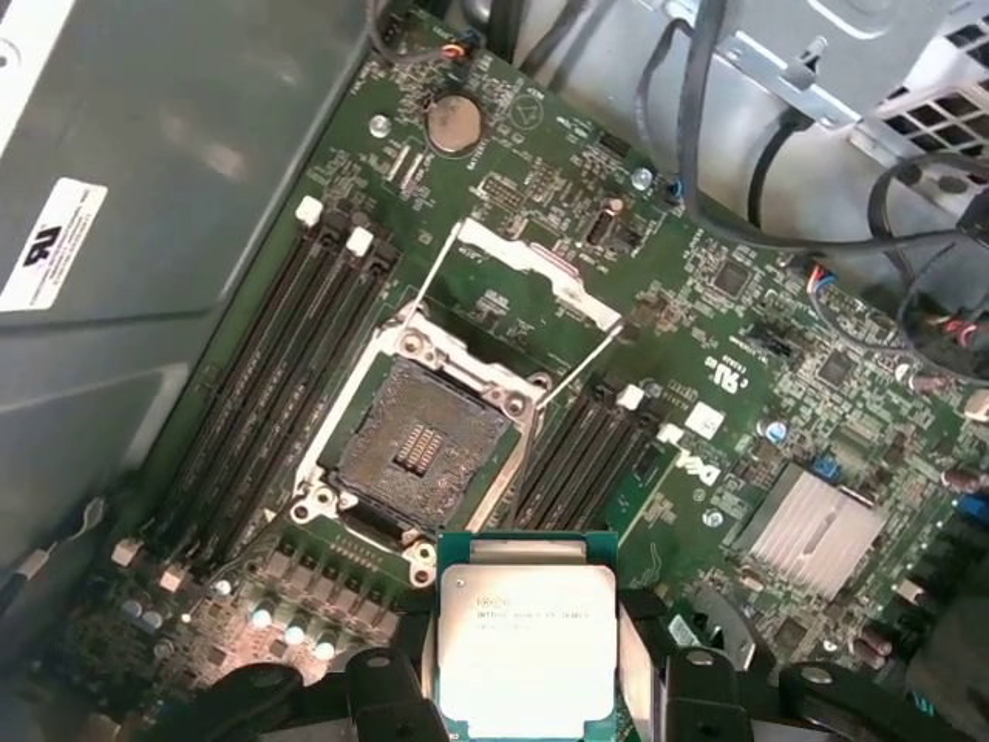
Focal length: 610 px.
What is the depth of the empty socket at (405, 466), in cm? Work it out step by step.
Real size ≈ 5.9 cm
Opposite edges: (377, 510), (456, 388)
Size in pixels = √((456 - 377)² + (510 - 388)²) = 145 px
Distance from the camera = focal length × real size / size in pixels = 610 × 5.9 / 145 = 24.8 cm
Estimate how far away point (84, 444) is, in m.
0.199
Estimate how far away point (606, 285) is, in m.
0.244
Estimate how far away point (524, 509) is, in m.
0.253
